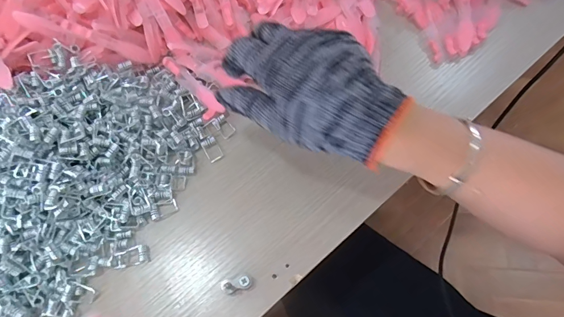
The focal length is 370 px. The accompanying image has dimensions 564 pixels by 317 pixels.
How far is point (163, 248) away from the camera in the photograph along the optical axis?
31.0 cm

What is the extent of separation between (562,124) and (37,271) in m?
1.408

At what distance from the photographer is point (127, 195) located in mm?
311

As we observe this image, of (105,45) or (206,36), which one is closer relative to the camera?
(105,45)

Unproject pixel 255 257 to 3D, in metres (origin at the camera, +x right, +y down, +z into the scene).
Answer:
(-0.022, 0.082, 0.307)

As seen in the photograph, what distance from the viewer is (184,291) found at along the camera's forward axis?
29.7cm

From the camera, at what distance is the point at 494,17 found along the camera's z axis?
38.5 cm

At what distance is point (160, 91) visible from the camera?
0.348 meters

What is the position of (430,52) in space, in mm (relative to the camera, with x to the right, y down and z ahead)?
(151, -108, 376)

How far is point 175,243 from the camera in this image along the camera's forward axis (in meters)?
0.312

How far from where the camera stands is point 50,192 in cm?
28.7

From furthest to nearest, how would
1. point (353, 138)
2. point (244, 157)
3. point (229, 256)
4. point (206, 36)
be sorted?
point (206, 36) > point (244, 157) > point (229, 256) > point (353, 138)

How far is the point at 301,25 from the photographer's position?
36.2 cm

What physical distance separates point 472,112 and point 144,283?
33.3cm

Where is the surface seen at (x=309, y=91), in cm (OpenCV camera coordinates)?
(1.8, -4.5, 24.5)

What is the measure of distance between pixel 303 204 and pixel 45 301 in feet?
0.704

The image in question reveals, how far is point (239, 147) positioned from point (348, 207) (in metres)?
0.112

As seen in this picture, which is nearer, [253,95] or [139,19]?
[253,95]

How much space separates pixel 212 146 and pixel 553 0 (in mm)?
396

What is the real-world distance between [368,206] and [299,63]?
0.142 m

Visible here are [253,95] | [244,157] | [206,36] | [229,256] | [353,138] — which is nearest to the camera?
[353,138]

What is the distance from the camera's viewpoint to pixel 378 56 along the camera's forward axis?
379mm

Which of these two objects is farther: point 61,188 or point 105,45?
point 105,45
